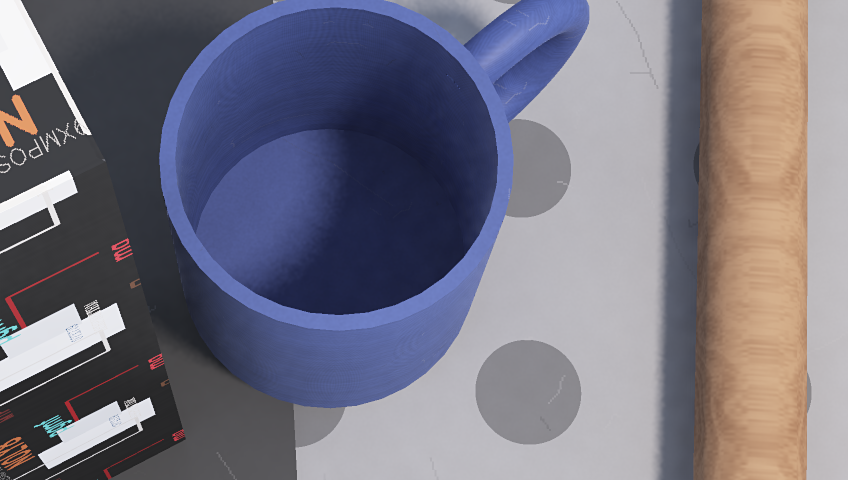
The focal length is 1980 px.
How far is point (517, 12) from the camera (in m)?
0.400
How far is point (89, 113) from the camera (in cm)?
46.0
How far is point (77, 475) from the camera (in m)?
0.415
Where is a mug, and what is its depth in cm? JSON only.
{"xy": [347, 185], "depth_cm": 45.5}
